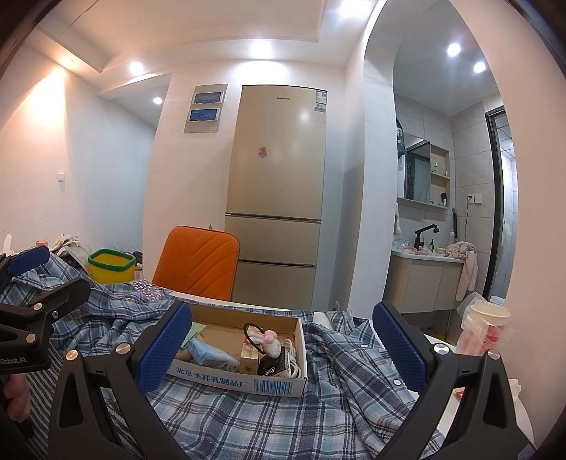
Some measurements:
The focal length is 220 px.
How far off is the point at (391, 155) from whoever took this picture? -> about 1.19 meters
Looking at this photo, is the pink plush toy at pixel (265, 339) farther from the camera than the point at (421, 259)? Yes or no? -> no
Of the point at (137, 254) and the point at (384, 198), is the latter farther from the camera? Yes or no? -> no
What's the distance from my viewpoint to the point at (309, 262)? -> about 1.18 meters
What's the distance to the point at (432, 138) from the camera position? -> about 1.58 meters
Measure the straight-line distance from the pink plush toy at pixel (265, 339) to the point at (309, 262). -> about 0.92 meters
